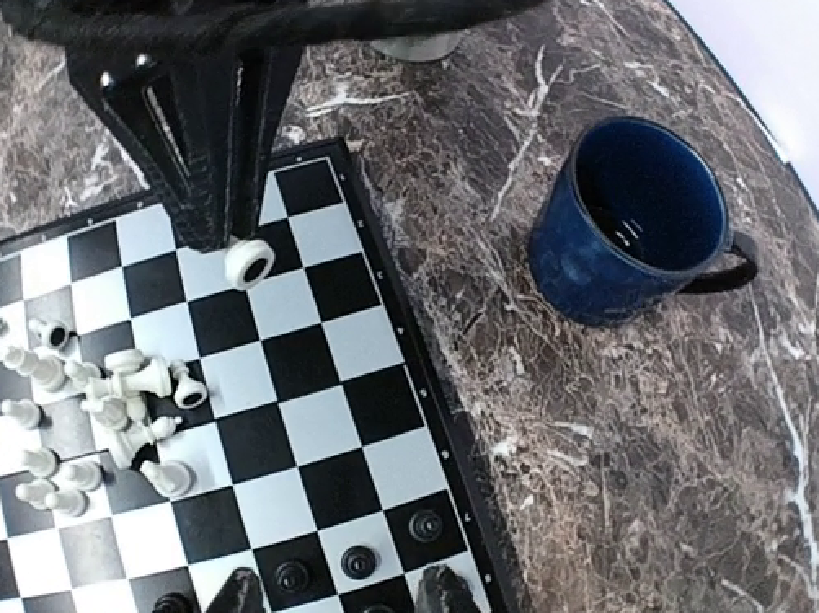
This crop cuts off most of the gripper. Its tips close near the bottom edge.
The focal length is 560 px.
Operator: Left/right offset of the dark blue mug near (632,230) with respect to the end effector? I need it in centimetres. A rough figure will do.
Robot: Something like 17 centimetres right.
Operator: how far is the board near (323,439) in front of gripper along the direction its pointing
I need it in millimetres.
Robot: About 144 millimetres along the axis.
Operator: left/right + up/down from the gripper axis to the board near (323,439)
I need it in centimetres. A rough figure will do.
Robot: It's 1 centimetre left and 8 centimetres down.
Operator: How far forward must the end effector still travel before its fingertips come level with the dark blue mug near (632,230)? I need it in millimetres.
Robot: About 220 millimetres along the axis.
